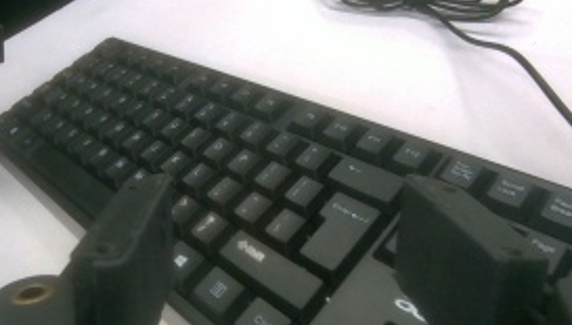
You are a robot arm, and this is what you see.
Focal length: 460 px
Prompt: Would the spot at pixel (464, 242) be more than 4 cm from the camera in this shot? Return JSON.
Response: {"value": true}

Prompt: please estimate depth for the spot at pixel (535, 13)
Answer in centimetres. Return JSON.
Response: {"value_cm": 30.5}

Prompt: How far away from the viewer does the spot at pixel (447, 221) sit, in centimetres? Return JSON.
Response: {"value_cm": 8.4}

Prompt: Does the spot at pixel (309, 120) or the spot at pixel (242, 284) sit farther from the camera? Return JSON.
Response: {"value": "spot at pixel (309, 120)"}

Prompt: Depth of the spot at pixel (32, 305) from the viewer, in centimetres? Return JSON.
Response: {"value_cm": 6.0}

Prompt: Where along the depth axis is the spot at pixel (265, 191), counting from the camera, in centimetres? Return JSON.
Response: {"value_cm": 21.0}

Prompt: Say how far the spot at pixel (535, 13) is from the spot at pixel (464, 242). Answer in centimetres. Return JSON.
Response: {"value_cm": 28.1}

